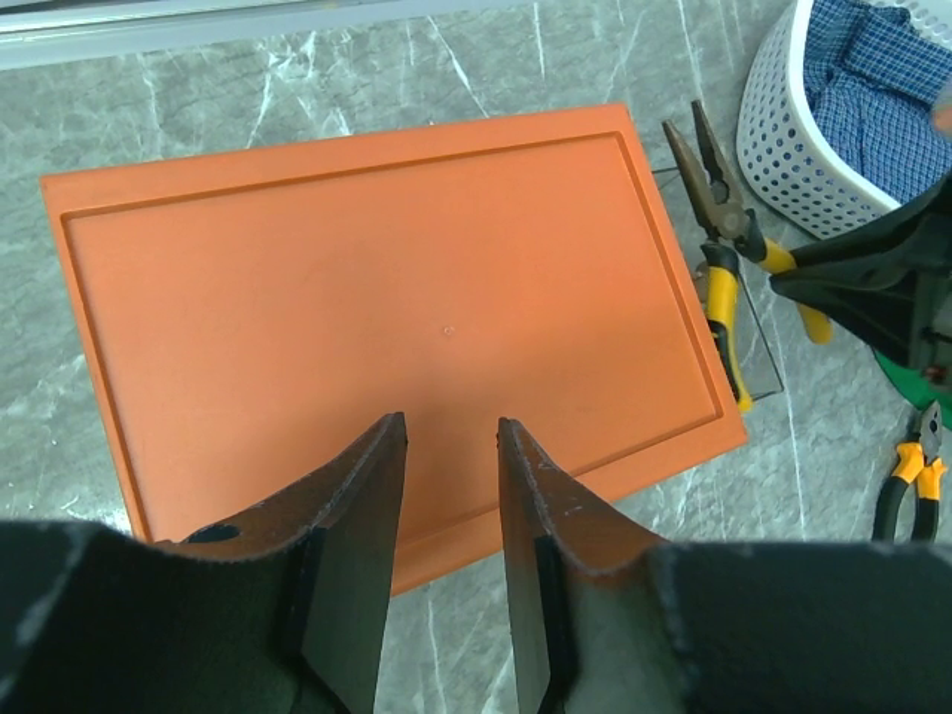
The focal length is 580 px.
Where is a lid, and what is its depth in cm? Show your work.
Location: (461, 275)
Edge pixels: (103, 415), (683, 264)
Apparent span = sqrt((683 - 103)**2 + (415 - 264)**2) = 599 px
True span ~ 22.8 cm
Distance from the camera = focal length * true span / apparent span = 580 * 22.8 / 599 = 22.1 cm
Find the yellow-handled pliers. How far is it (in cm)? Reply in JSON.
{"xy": [711, 186], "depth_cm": 29.4}
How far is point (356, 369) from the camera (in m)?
0.203
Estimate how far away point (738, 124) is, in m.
0.492
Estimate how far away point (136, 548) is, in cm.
3.5
